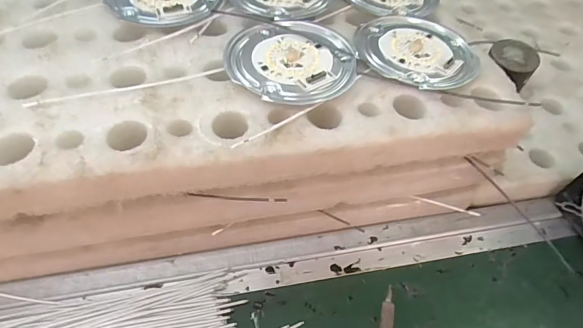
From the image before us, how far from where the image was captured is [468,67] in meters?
0.333

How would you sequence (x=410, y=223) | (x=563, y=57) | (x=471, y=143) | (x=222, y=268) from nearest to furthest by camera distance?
(x=471, y=143) → (x=222, y=268) → (x=410, y=223) → (x=563, y=57)

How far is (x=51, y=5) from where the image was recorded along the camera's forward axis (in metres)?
0.353

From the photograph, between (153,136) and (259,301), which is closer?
(153,136)

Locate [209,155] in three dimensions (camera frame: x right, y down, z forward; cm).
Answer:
(-5.4, -0.5, 25.6)

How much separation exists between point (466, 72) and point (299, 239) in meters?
0.206

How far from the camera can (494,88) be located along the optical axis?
327 mm

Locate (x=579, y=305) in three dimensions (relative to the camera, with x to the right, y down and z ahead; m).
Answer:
(0.257, 0.126, 0.349)

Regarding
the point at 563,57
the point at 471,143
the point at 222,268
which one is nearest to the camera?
the point at 471,143

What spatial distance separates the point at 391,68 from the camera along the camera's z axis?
31.8cm

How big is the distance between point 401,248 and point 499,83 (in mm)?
168

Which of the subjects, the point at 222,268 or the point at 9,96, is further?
the point at 222,268

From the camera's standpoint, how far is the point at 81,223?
0.285m

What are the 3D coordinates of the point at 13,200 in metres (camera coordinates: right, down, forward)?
(-0.170, 0.022, 0.239)

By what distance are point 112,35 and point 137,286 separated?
215 millimetres

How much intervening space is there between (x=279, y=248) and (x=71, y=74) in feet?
0.730

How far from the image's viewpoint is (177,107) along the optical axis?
10.99 inches

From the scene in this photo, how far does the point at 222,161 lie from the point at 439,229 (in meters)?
0.235

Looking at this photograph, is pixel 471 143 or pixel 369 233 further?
pixel 369 233

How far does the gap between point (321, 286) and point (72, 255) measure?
21.0cm

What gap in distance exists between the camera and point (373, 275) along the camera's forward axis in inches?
13.84

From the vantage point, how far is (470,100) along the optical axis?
0.310 metres

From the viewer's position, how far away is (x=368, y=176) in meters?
0.313
